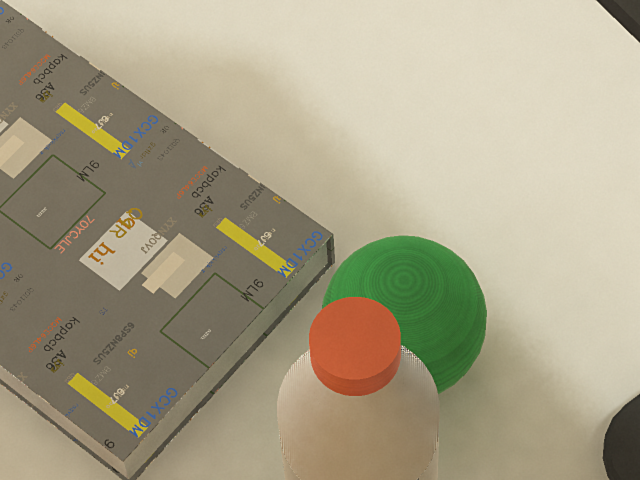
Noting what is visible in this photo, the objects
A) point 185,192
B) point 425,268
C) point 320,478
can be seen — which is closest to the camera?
point 320,478

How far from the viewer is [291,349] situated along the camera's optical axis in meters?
0.910

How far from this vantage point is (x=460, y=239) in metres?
0.932

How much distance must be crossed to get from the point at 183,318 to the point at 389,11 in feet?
0.623

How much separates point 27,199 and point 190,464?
0.437 ft

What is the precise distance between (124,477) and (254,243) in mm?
110

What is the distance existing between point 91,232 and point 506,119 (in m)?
0.191

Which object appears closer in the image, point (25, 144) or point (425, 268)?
point (425, 268)

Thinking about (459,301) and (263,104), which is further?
(263,104)

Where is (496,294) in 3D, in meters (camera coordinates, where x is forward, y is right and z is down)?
(0.919, 0.074, 0.023)

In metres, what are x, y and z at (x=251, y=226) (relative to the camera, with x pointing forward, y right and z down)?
(0.909, -0.029, -0.006)

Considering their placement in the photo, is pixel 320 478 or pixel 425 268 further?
pixel 425 268

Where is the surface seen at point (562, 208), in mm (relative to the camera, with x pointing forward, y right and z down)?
(938, 104, -14)

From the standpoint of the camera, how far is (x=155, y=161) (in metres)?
0.925

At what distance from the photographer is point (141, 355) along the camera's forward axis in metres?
0.882

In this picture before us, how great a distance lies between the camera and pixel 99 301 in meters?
0.894

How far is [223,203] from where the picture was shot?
914 millimetres

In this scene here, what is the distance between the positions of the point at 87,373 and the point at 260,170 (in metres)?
0.130

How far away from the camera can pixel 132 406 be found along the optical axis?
871 millimetres

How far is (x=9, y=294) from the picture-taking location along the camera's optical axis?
89.7 centimetres

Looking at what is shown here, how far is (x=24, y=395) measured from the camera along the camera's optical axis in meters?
0.900

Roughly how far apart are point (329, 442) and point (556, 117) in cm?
27.4

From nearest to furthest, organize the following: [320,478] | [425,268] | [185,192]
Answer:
1. [320,478]
2. [425,268]
3. [185,192]
